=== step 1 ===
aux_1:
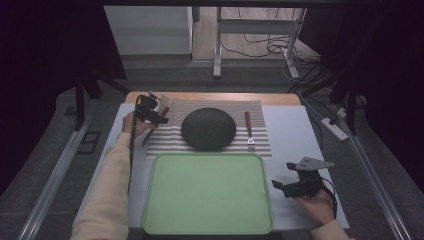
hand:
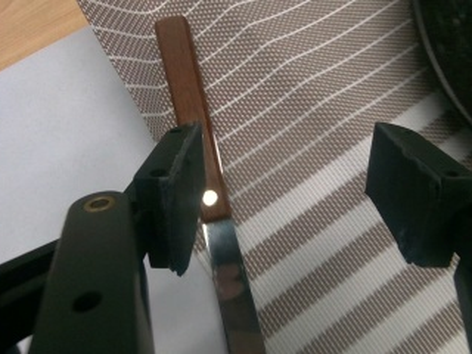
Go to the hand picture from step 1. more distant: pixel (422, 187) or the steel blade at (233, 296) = The steel blade at (233, 296).
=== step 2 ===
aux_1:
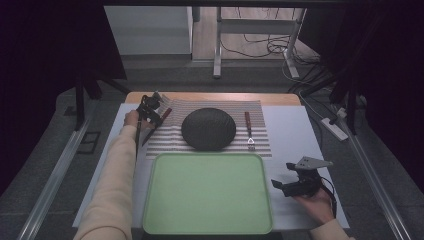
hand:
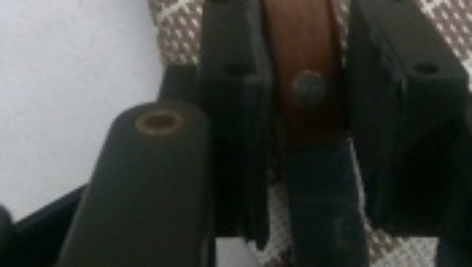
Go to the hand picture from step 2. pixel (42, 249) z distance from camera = 71 millimeters.
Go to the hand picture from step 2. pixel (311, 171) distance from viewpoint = 96 millimeters.
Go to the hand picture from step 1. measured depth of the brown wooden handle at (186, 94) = 146 millimeters.
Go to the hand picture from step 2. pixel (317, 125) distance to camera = 96 millimeters.
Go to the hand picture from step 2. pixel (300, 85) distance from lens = 95 millimeters.
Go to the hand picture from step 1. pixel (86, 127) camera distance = 154 millimeters.
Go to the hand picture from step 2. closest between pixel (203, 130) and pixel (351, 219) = Pixel (203, 130).
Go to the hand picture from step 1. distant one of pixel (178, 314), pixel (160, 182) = Pixel (178, 314).
